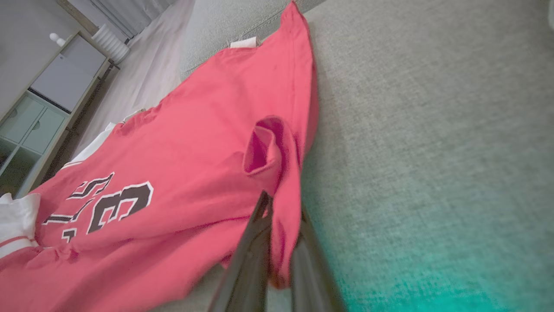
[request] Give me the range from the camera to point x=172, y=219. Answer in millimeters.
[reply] I'd say 114 millimeters.
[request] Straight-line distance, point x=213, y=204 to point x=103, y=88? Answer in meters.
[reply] About 3.156 meters apart.
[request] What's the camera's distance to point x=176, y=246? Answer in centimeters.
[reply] Depth: 11.6 centimeters.
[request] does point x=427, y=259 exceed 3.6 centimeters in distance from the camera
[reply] Yes.
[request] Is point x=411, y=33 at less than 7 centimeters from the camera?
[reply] No.
